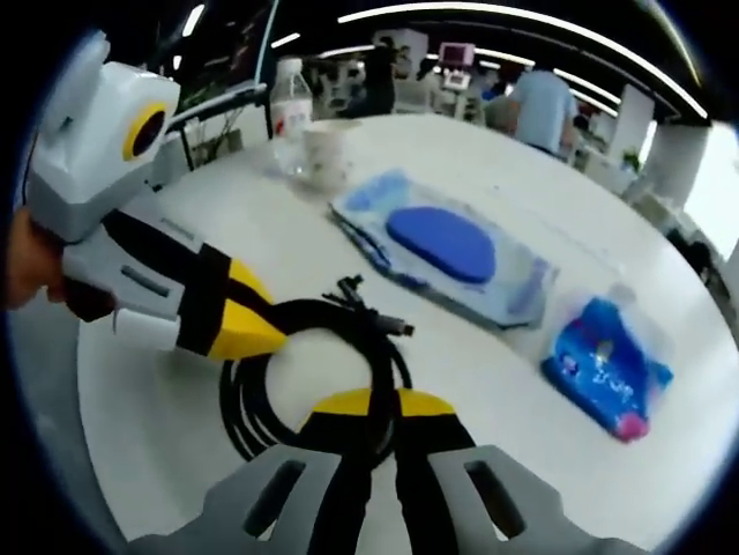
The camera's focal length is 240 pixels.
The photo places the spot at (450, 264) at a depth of 7.5 inches.
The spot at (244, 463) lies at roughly 3.6 inches from the camera.
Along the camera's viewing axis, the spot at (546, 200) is 12.8 inches out.
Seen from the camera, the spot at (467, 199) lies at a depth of 11.4 inches.
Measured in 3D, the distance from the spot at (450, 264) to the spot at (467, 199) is 5.7 inches.
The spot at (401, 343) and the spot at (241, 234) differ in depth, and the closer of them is the spot at (401, 343).
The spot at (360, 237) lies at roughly 8.4 inches from the camera.
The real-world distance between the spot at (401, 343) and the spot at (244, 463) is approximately 4.9 inches.
